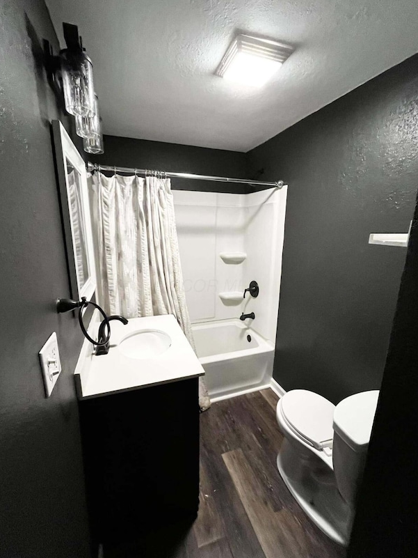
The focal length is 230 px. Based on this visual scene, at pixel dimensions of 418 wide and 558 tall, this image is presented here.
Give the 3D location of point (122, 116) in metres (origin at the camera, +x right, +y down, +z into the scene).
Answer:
(-0.64, -1.20, 1.75)

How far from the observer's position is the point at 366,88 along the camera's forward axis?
129cm

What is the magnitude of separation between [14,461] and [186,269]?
2.20 m

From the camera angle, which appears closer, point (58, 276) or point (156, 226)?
point (58, 276)

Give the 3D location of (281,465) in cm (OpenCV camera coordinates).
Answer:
(47, 121, 145)

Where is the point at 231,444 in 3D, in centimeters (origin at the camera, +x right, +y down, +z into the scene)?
(16, 121, 164)

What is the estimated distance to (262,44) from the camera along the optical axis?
1.06 metres

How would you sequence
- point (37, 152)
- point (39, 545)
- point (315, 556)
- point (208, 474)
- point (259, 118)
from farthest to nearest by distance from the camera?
point (259, 118) > point (208, 474) > point (315, 556) > point (37, 152) > point (39, 545)

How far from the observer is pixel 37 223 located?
2.06ft

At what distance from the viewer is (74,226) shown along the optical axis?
1077mm

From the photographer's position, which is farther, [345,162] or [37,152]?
[345,162]

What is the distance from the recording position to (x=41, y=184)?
0.68 m

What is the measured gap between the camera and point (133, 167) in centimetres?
219

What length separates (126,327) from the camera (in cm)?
171

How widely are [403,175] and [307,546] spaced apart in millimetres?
1909

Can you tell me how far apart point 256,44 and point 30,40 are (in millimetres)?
898

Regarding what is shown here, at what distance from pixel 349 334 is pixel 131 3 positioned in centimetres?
191

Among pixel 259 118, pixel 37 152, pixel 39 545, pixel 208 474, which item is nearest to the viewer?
pixel 39 545

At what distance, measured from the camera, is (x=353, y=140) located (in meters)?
1.38

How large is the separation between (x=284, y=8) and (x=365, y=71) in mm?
620

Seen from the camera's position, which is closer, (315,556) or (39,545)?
(39,545)

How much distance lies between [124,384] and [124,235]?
1198 mm

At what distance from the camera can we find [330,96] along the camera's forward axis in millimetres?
1445
